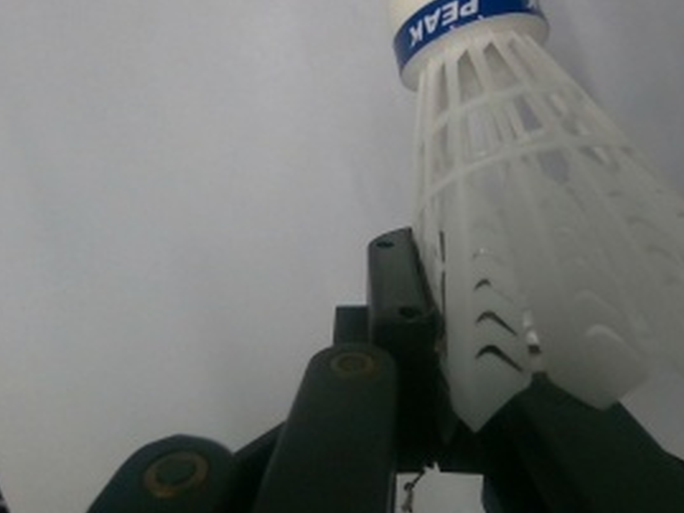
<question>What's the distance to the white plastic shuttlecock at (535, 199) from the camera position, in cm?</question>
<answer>The white plastic shuttlecock at (535, 199) sits about 6.7 cm away.</answer>
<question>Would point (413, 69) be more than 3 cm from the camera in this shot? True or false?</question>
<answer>true</answer>
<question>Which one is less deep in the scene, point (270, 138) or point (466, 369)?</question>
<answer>Should be point (466, 369).</answer>
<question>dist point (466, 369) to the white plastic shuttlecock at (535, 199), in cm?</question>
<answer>I'd say 2.3 cm.</answer>
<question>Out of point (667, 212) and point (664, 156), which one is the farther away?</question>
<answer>That would be point (664, 156).</answer>
